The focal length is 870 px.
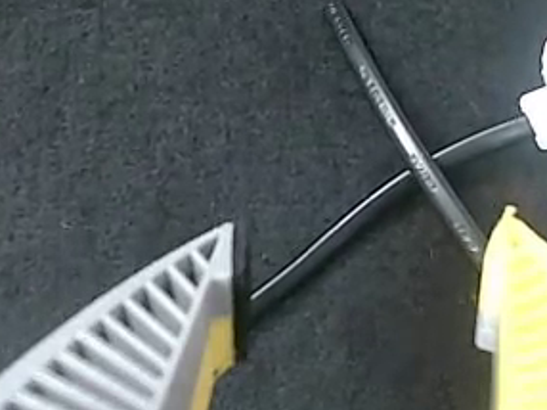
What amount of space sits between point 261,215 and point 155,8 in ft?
0.186

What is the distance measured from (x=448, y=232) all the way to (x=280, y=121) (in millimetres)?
43

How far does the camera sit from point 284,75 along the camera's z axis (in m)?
0.190

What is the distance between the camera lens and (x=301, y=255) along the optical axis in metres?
0.179

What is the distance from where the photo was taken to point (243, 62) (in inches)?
7.59

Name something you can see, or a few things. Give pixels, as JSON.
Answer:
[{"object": "black cord", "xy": [412, 150]}]

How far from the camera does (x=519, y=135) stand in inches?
6.87

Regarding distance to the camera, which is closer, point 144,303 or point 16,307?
point 144,303

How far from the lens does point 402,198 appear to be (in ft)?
0.586

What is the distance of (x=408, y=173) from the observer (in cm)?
17.8

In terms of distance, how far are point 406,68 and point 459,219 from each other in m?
0.036

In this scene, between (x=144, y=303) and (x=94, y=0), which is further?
(x=94, y=0)

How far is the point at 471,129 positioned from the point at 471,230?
0.074 feet

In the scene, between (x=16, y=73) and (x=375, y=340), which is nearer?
(x=375, y=340)

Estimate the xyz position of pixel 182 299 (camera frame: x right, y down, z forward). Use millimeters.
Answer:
(-11, 12, 112)

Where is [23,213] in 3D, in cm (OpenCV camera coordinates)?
(-5.4, 0.2, 19.2)

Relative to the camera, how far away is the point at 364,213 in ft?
0.585

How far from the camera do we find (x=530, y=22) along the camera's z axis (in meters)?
0.184
